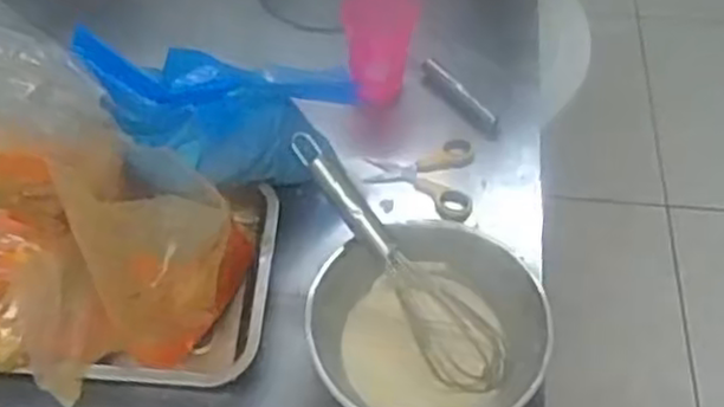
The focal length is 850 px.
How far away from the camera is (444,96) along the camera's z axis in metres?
0.933

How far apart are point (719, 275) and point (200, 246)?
1.458m

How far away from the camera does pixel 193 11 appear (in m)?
1.033

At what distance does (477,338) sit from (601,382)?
3.551ft

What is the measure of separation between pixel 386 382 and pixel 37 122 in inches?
14.39

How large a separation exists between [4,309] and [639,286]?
155.5 centimetres

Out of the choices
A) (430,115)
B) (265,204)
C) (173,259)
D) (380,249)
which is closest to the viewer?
(173,259)

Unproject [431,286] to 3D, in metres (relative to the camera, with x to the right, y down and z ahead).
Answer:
(0.060, 0.072, 0.741)

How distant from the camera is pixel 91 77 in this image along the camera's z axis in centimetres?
70.4

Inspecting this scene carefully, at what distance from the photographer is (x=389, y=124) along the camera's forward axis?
91.9 centimetres

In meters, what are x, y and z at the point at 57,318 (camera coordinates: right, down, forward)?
(-0.255, 0.096, 0.701)

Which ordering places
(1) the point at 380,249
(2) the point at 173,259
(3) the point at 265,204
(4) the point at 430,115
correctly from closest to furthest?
(2) the point at 173,259, (1) the point at 380,249, (3) the point at 265,204, (4) the point at 430,115

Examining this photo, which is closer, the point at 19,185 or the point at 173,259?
the point at 173,259

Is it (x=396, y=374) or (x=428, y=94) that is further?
(x=428, y=94)

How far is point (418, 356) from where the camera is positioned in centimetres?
72.9

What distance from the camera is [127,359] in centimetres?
72.0

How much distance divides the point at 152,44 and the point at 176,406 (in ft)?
1.616

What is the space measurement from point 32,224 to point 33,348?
10.5 centimetres

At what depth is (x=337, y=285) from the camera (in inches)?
28.25

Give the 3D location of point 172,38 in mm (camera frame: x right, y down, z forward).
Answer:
(-235, -204, 1034)

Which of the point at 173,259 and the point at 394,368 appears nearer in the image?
the point at 173,259

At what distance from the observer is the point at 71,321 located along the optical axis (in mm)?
707

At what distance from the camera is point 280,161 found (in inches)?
30.68
